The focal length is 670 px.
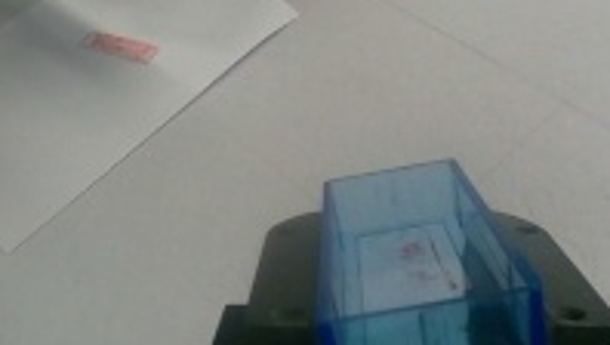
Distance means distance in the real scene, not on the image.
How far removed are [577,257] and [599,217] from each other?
0.057 ft

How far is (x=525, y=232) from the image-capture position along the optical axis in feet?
0.32

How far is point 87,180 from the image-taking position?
0.25 meters

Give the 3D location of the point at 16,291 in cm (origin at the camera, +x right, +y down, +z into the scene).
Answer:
(-9.3, 3.9, 22.0)

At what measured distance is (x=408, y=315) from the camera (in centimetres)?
7.4

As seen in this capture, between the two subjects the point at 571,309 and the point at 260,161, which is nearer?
the point at 571,309

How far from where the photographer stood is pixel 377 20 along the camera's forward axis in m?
0.28

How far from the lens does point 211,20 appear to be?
292 millimetres

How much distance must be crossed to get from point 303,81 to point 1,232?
12.1cm

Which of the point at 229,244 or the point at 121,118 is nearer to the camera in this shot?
the point at 229,244

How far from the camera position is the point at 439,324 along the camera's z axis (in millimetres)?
73

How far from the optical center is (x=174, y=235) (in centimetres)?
22.6

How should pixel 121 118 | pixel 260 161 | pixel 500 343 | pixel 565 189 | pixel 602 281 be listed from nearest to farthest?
1. pixel 500 343
2. pixel 602 281
3. pixel 565 189
4. pixel 260 161
5. pixel 121 118

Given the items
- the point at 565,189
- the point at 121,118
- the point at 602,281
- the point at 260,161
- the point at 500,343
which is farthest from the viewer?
the point at 121,118

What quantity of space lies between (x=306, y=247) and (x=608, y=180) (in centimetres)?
15.4

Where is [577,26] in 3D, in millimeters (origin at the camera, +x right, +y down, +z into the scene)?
(108, -58, 265)

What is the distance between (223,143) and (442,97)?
8.2 centimetres

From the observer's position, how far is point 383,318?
0.07 metres

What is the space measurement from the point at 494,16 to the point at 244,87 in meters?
0.10

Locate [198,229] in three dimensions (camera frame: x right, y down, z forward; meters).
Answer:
(-0.035, 0.019, 0.226)

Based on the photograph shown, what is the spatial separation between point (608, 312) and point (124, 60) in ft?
0.80

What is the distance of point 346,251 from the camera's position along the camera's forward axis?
0.10m

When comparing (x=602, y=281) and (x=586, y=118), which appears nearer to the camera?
(x=602, y=281)
